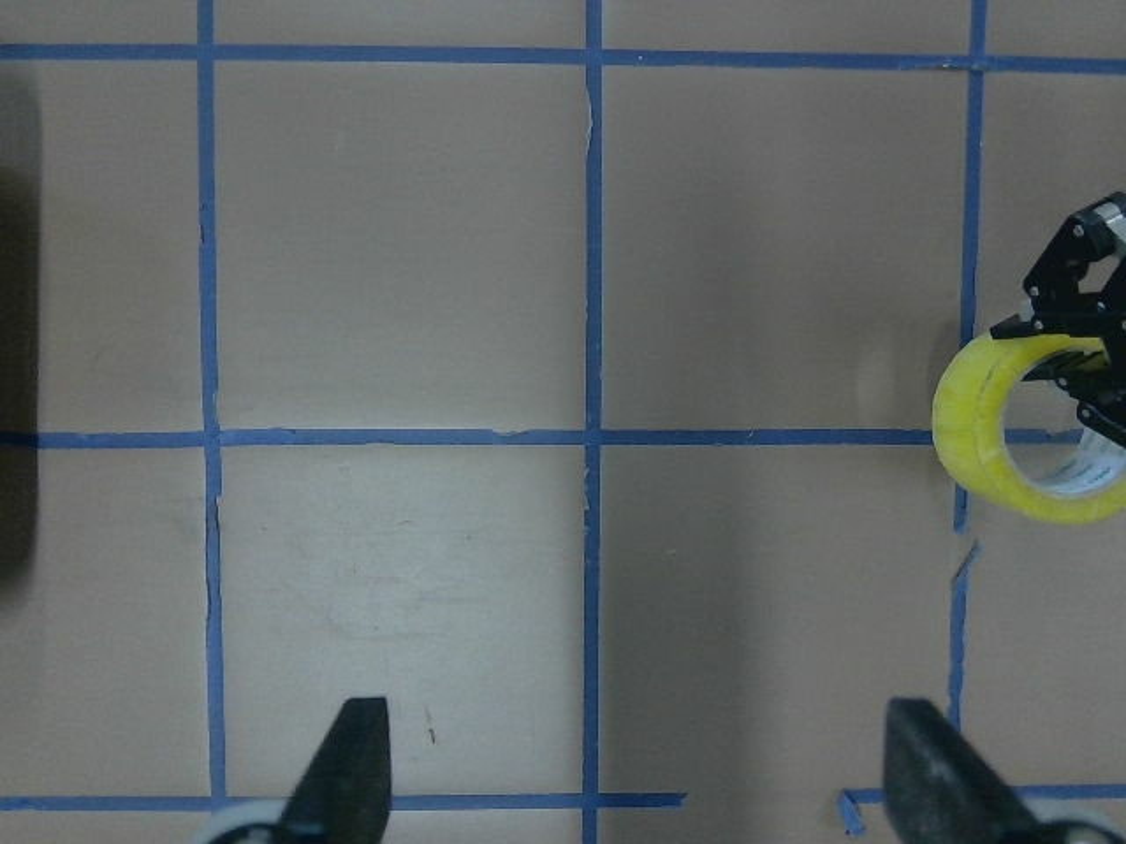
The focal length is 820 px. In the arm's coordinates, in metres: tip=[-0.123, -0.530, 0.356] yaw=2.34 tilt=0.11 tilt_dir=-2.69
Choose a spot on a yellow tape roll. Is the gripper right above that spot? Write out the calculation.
Yellow tape roll: pixel (1084, 491)
Going straight down, the gripper lands at: (573, 507)
Offset right in the picture ≈ 0.276 m
Offset up in the picture ≈ 0.012 m
Picture right, in the arm's axes = (cos(yaw), sin(yaw)) = (cos(2.34), sin(2.34)) = (-0.696, 0.718)
Picture up, in the arm's axes = (-sin(yaw), cos(yaw)) = (-0.718, -0.696)
Move = offset right × picture right + offset up × picture up = 0.276 × (-0.696, 0.718) + 0.012 × (-0.718, -0.696) = (-0.201, 0.190) m
Target = tip + move = (-0.123, -0.530) + (-0.201, 0.190) = (-0.324, -0.340) m
Distance to move = √((-0.201)² + 0.190²) = 0.277 m
Lined up (within 0.02 m)? 0.277 ≥ 0.02, so no
